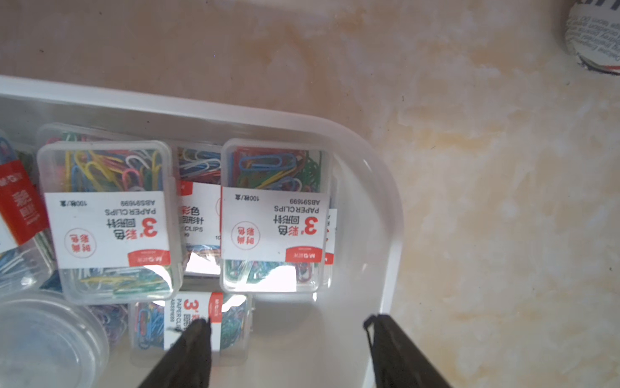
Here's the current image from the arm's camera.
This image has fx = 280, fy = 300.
From point (286, 308), how far is point (490, 176)?
1) 33.2 centimetres 2) 17.0 centimetres 3) 4.4 centimetres 4) 8.7 centimetres
2) 17.0 centimetres
What's the camera's distance to point (490, 176)?
1) 6.6 centimetres 2) 9.7 centimetres 3) 21.1 centimetres 4) 14.3 centimetres
3) 21.1 centimetres
Depth reading at point (182, 290)?
1) 16.3 centimetres 2) 7.7 centimetres 3) 3.7 centimetres
1) 16.3 centimetres
Would you say point (416, 308) lies more than 10 centimetres from where the camera is?
1) No 2) Yes
2) Yes
What's the depth of point (19, 293) in this frame?
1) 5.7 centimetres 2) 12.3 centimetres
2) 12.3 centimetres
Please report the distance between the lens and point (252, 328).
1) 20.5 centimetres 2) 33.6 centimetres
1) 20.5 centimetres
